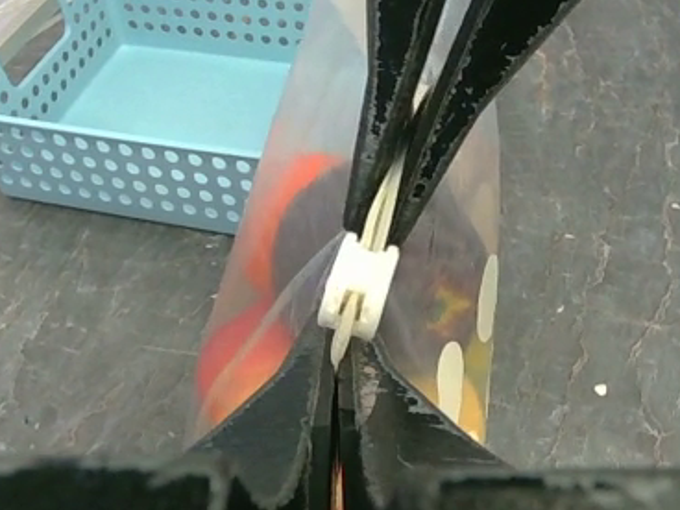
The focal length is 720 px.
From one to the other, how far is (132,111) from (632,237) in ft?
1.24

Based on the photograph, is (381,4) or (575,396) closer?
(381,4)

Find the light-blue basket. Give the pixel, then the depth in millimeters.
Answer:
(98, 159), 437 millimeters

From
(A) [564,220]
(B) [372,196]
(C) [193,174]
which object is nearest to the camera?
(B) [372,196]

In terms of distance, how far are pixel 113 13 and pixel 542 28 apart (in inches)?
21.93

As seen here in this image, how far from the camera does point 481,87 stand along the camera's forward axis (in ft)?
0.39

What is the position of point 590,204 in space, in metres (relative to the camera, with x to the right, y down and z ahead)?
(0.167, -0.034, 0.477)

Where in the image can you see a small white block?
(357, 285)

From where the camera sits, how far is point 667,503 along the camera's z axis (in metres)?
0.03

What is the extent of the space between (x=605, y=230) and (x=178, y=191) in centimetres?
27.1

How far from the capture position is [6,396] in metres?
0.40

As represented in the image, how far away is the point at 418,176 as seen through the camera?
13.3cm

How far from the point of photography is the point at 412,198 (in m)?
0.14

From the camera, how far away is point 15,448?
0.38 meters

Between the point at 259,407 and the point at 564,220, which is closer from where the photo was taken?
the point at 259,407

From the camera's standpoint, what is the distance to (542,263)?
446 millimetres

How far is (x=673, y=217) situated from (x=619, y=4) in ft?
0.88

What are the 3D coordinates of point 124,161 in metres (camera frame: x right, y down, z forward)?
(-0.129, -0.056, 0.432)

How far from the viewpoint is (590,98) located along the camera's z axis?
0.55 m
